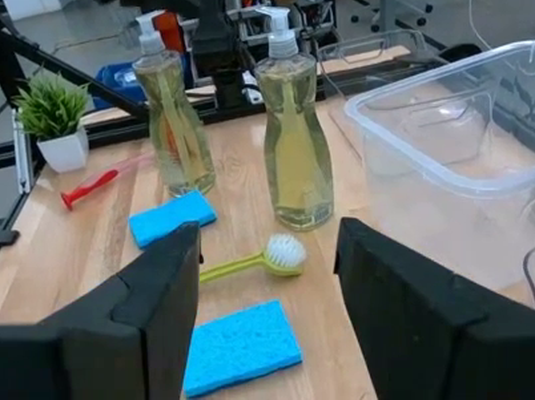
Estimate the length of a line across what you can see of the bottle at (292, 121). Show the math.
Actual size ≈ 24.5 cm
Endpoints: (278, 8), (306, 228)
Size in pixels = √((306 − 278)² + (228 − 8)²) = 222 px
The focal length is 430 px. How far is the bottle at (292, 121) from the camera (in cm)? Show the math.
Depth = focal length × actual size / size in pixels = 430 × 24.5 / 222 = 47.5 cm
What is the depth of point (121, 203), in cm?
62.8
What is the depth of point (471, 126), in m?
0.502
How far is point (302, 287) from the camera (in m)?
0.436
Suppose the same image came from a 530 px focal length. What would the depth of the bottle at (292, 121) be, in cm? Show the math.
Depth = focal length × actual size / size in pixels = 530 × 24.5 / 222 = 58.5 cm
